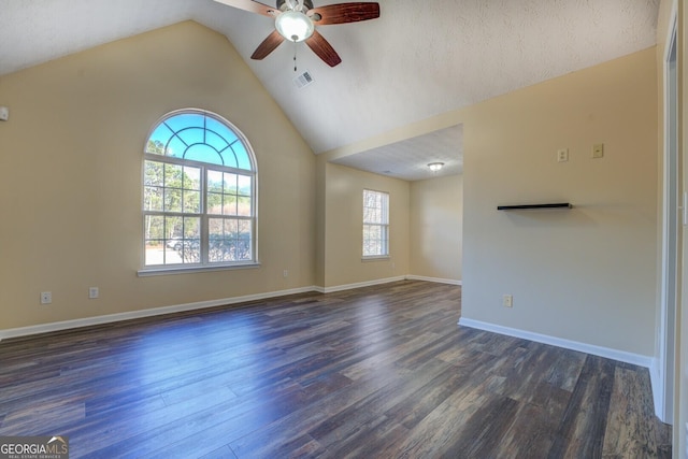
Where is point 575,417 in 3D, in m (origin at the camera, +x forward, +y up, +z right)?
(1.75, -1.12, 1.38)

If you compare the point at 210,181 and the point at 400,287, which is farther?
the point at 400,287

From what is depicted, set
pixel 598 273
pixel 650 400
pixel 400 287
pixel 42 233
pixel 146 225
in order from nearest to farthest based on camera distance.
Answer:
1. pixel 650 400
2. pixel 598 273
3. pixel 42 233
4. pixel 146 225
5. pixel 400 287

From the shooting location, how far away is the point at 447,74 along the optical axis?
3.25 m

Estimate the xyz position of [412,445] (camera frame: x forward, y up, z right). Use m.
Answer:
(1.51, -1.11, 0.35)

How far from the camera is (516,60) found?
286 cm

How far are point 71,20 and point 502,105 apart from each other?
174 inches

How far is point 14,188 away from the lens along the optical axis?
299 centimetres

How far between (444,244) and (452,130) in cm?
340

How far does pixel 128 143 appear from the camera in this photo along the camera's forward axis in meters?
3.65

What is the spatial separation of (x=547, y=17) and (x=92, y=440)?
14.1ft

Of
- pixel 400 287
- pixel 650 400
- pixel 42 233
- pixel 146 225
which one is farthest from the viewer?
pixel 400 287

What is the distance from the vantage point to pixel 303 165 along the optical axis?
547 cm

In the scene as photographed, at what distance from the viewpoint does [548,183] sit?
9.49ft

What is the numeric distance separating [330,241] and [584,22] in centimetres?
429

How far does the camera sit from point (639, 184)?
246 cm

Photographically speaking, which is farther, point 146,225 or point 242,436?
point 146,225

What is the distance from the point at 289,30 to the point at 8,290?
3764 mm

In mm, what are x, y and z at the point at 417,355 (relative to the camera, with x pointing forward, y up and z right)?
(2627, -1130, 661)

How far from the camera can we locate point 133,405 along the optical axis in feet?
6.00

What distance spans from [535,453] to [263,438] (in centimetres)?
139

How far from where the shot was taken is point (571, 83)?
2771 millimetres

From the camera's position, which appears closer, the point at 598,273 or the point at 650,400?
the point at 650,400
